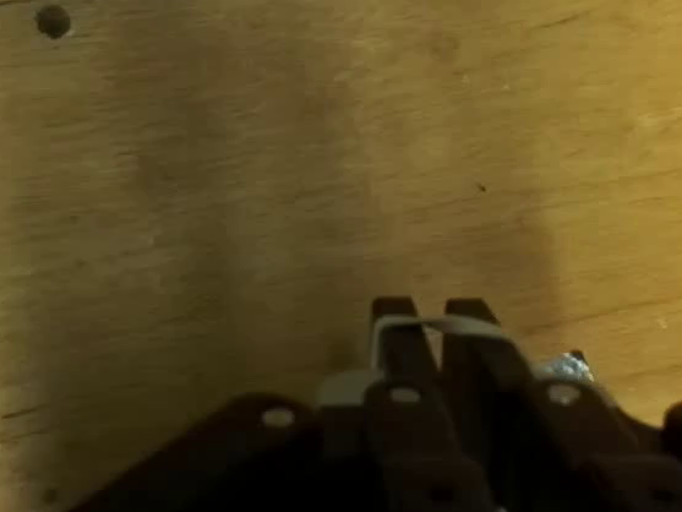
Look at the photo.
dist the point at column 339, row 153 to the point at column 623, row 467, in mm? Close to 160 mm.
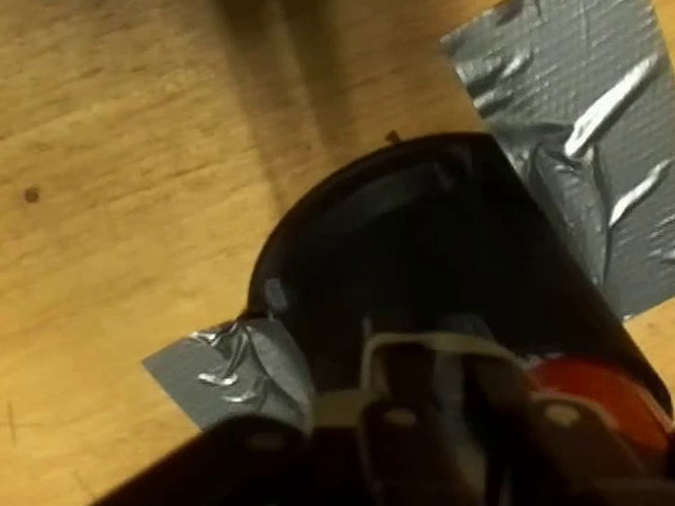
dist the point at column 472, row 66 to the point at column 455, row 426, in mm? Close to 112 mm.
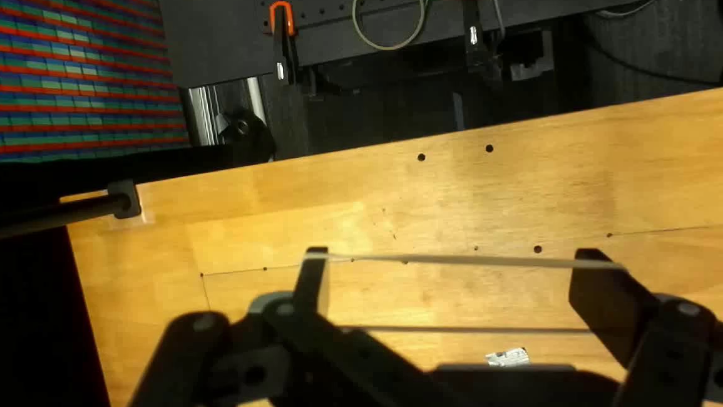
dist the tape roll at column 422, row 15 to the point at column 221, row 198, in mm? Close to 356 mm.
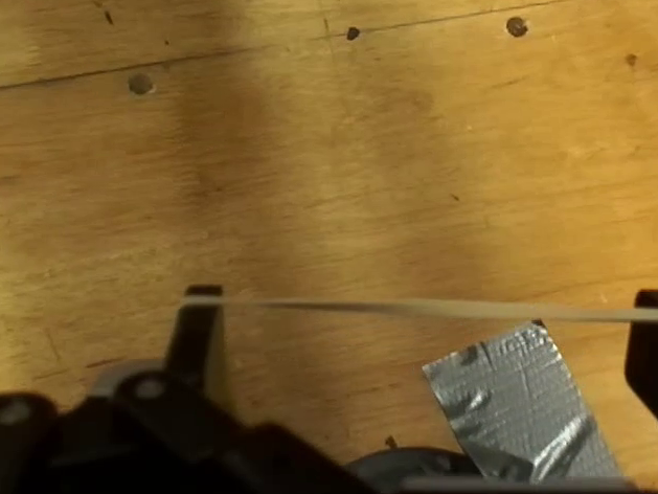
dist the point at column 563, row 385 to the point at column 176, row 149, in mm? Close to 163 mm.
